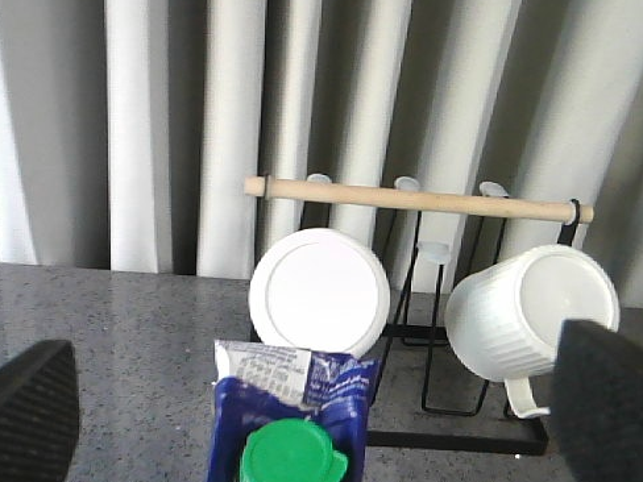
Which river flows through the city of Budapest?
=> The Danube flows through Budapest.
Tell me which of the spot at column 637, row 349 and the spot at column 7, row 315 sits nearer to the lens.
=> The spot at column 637, row 349
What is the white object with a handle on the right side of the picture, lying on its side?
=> A mug
For this image, determine the depth of the milk carton @ column 289, row 457. Measure in cm.
=> About 21.9 cm
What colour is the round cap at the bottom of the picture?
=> Bright green
Where along the depth axis is the spot at column 53, row 173, counting from the camera? Measure in cm.
=> About 59.3 cm
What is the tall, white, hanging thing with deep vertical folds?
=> A curtain
